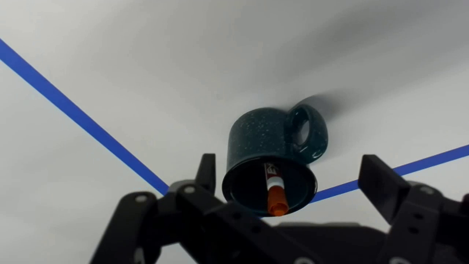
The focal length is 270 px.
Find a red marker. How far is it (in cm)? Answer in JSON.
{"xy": [276, 192], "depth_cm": 26.1}
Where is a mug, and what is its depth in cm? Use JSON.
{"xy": [256, 136], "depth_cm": 29.4}
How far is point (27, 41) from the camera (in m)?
0.284
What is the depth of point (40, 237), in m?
0.546
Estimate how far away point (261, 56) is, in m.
0.292
